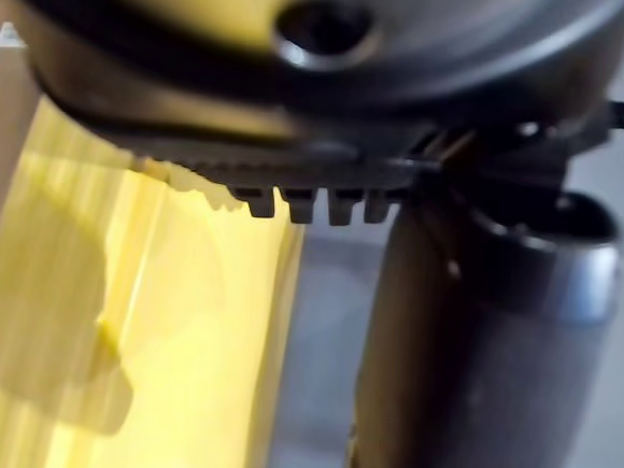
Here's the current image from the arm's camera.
What's the camera depth reading for the spot at (132,172) in centimeters? Leave out the unit.
=> 12.2
How long would a straight line from the spot at (222,170) to the spot at (400,218) be in centimeters? Leave out the unit.
=> 3.8
Does the spot at (222,170) fall at a range of less than 4 centimetres from the camera? (yes/no)
=> no
What's the camera depth reading for the spot at (399,336) in centimeters? Leave out the unit.
=> 5.9
is the spot at (399,182) behind the spot at (370,26) depth-wise
(yes/no)
=> yes
How far would I have to move to get from the spot at (399,182) to the spot at (399,336) in a straight line in centimeters? Leave out the unit.
=> 3.1
Depth reading at the spot at (153,142) in centimeters? Leave out the unit.
=> 5.4
